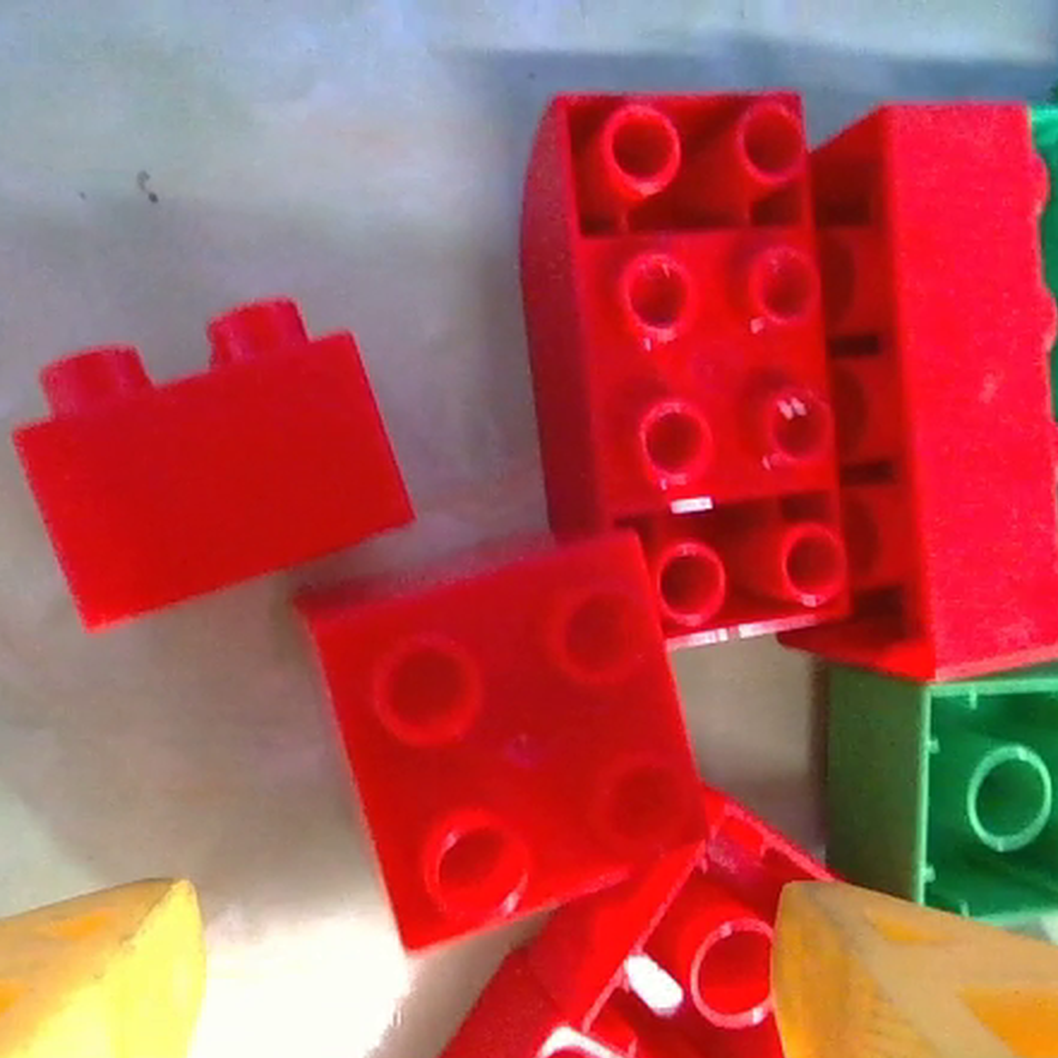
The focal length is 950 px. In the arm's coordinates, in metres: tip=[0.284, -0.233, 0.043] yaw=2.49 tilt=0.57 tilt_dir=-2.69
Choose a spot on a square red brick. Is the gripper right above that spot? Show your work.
Square red brick: at (500, 720)
Going straight down, the gripper lands at: (485, 869)
Gap right in the picture: about -0.002 m
Gap up in the picture: about 0.017 m
Picture right, in the arm's axes = (cos(yaw), sin(yaw)) = (cos(2.49), sin(2.49)) = (-0.795, 0.606)
Picture up, in the arm's axes = (-sin(yaw), cos(yaw)) = (-0.606, -0.795)
Move = gap right * picture right + gap up * picture up = -0.002 * (-0.795, 0.606) + 0.017 * (-0.606, -0.795) = (-0.009, -0.015) m
Target = tip + move = (0.284, -0.233) + (-0.009, -0.015) = (0.275, -0.248) m
Length of the move = sqrt((-0.009)^2 + (-0.015)^2) = 0.017 m
Lined up (within 0.02 m)? 0.017 < 0.02, so yes
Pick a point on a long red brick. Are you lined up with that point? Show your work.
Long red brick: at (680, 361)
Going straight down, the gripper lands at: (485, 869)
Gap right in the picture: about 0.025 m
Gap up in the picture: about 0.054 m
Picture right, in the arm's axes = (cos(yaw), sin(yaw)) = (cos(2.49), sin(2.49)) = (-0.795, 0.606)
Picture up, in the arm's axes = (-sin(yaw), cos(yaw)) = (-0.606, -0.795)
Move = gap right * picture right + gap up * picture up = 0.025 * (-0.795, 0.606) + 0.054 * (-0.606, -0.795) = (-0.053, -0.028) m
Target = tip + move = (0.284, -0.233) + (-0.053, -0.028) = (0.231, -0.261) m
Length of the move = sqrt((-0.053)^2 + (-0.028)^2) = 0.060 m
Lined up (within 0.02 m)? 0.060 >= 0.02, so no
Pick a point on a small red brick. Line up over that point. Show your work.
Small red brick: at (212, 481)
Going straight down, the gripper lands at: (485, 869)
Gap right in the picture: about -0.027 m
Gap up in the picture: about 0.039 m
Picture right, in the arm's axes = (cos(yaw), sin(yaw)) = (cos(2.49), sin(2.49)) = (-0.795, 0.606)
Picture up, in the arm's axes = (-sin(yaw), cos(yaw)) = (-0.606, -0.795)
Move = gap right * picture right + gap up * picture up = -0.027 * (-0.795, 0.606) + 0.039 * (-0.606, -0.795) = (-0.002, -0.047) m
Target = tip + move = (0.284, -0.233) + (-0.002, -0.047) = (0.282, -0.280) m
Length of the move = sqrt((-0.002)^2 + (-0.047)^2) = 0.047 m
Lined up before the move (within 0.02 m)? 0.047 >= 0.02, so no
